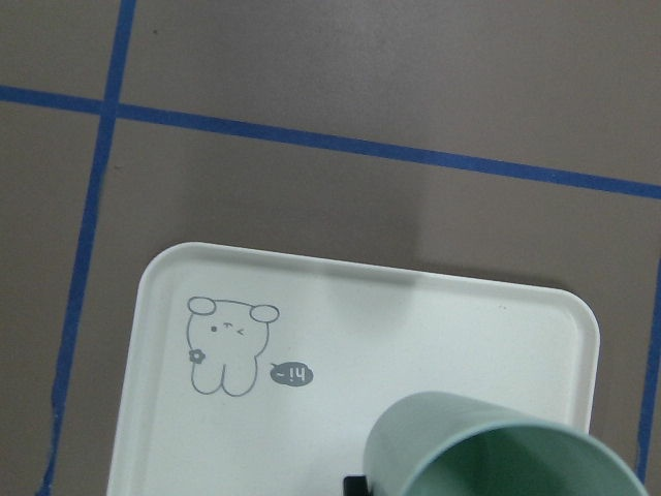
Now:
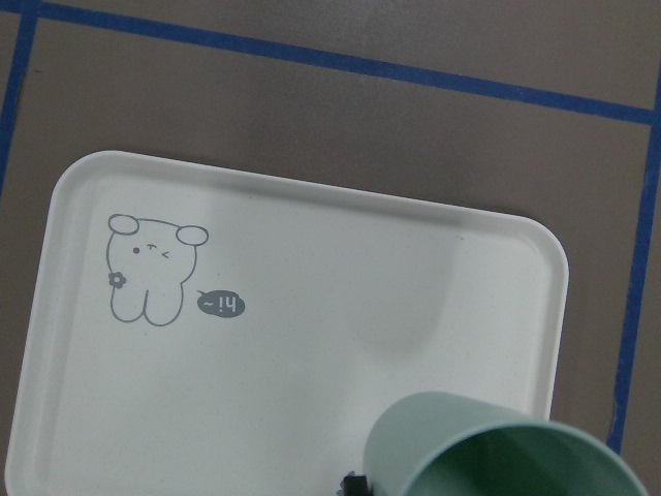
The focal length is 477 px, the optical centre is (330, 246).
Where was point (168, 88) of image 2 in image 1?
[238, 179]
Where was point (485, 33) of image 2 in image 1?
[520, 122]
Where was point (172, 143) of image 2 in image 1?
[243, 229]
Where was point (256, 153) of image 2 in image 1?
[319, 236]
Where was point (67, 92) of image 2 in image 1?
[145, 186]
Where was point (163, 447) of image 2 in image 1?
out of view
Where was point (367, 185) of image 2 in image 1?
[418, 262]
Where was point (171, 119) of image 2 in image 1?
[241, 208]
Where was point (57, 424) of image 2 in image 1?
[147, 489]
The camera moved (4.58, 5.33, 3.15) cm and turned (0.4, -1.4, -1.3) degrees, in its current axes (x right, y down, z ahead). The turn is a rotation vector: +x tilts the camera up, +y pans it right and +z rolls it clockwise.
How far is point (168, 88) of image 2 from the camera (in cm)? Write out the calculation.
In image 1: (238, 179)
Lens distortion: small
Without the rotation = (238, 179) rotated by (-0.4, 1.4, 1.3) degrees = (252, 181)
Parallax in y = 181 − 88 = 93 px
Pixels from centre = 181 − 246 = -65 px
Depth = (focal length × move down − pixels from centre × move ahead) / parallax = (477 × 5.33 − (-65) × 3.15) / 93 = (2542.41 − (-204.75)) / 93 = 2747.16 / 93 = 29.5 cm
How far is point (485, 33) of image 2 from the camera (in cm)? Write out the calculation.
In image 1: (520, 122)
Lens distortion: small
Without the rotation = (520, 122) rotated by (-0.4, 1.4, 1.3) degrees = (536, 129)
Parallax in y = 129 − 33 = 96 px
Pixels from centre = 129 − 246 = -117 px
Depth = (focal length × move down − pixels from centre × move ahead) / parallax = (477 × 5.33 − (-117) × 3.15) / 96 = (2542.41 − (-368.55)) / 96 = 2910.96 / 96 = 30.3 cm
